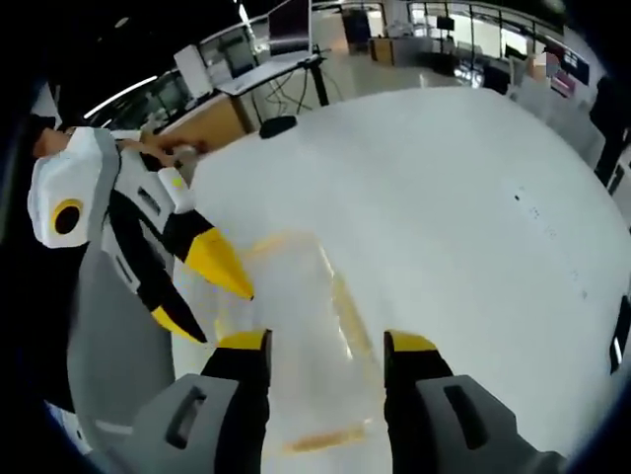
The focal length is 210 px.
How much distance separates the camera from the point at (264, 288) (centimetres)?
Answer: 24.2 centimetres
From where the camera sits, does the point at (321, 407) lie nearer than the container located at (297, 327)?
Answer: Yep
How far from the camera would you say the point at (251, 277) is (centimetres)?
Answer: 25.5 centimetres
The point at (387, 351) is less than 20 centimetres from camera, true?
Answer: Yep
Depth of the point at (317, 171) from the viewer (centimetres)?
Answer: 33.9 centimetres
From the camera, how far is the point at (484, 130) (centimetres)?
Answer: 32.8 centimetres
